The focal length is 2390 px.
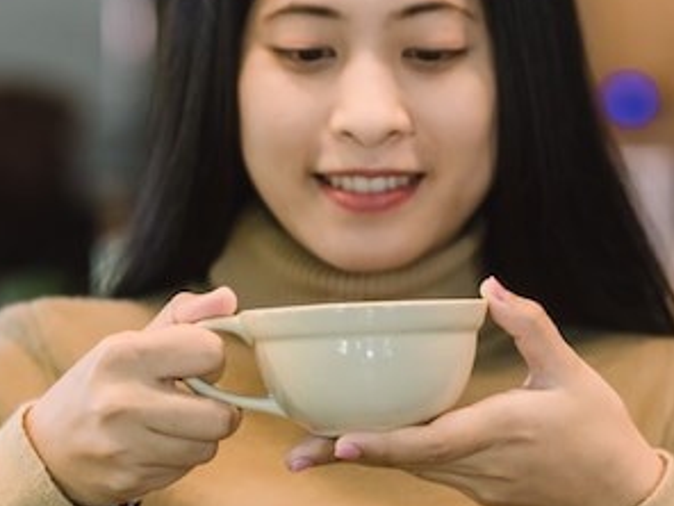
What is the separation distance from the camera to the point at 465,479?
1.38 meters

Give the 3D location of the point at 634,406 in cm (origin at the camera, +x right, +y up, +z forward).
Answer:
(21, -11, 168)

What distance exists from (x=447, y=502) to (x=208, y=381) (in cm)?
31

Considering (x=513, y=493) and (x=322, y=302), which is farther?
(x=322, y=302)

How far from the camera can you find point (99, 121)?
7503 millimetres

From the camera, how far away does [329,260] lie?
64.4 inches

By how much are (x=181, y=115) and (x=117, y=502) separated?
0.39 m

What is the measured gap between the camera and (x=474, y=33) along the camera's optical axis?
161 centimetres

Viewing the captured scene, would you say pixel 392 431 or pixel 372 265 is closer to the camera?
pixel 392 431

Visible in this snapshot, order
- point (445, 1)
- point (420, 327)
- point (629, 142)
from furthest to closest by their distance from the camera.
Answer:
point (629, 142), point (445, 1), point (420, 327)

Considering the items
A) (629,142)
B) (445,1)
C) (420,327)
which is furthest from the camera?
(629,142)

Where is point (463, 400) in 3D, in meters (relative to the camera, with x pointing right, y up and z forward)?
(0.09, -0.10, 1.70)

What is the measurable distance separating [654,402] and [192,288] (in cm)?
35

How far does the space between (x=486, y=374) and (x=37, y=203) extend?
9.64 ft

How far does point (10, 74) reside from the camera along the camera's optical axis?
745 centimetres

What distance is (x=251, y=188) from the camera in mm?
1751

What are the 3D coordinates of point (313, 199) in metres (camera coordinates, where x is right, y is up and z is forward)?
(-0.02, 0.04, 1.61)

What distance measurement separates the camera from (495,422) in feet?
4.39

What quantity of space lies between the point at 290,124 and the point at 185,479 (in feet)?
0.83

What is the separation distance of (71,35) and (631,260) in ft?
19.4

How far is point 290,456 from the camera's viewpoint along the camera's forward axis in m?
1.36

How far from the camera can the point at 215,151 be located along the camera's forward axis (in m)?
1.72

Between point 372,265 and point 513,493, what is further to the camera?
point 372,265
